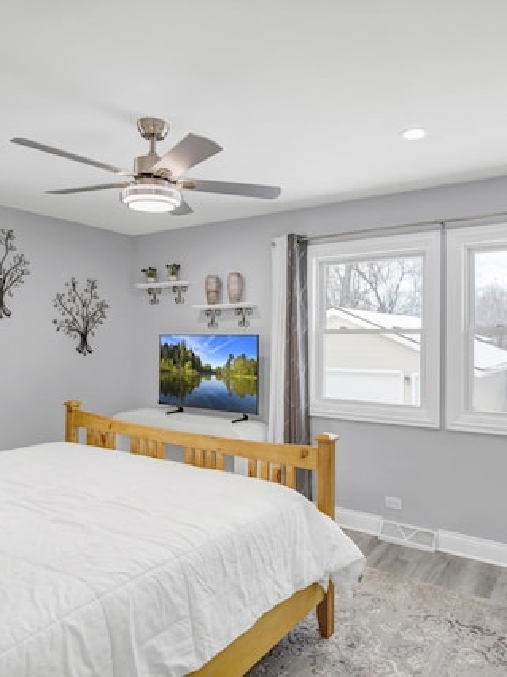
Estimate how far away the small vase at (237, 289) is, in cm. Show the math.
Endpoints: (235, 271), (235, 303)
Physical size ≈ 27.8 cm
Size in the image = 303 − 271 = 32 px
Focal length ≈ 520 px
Depth = focal length × physical size ÷ size in the image = 520 × 27.8 ÷ 32 = 451.8 cm
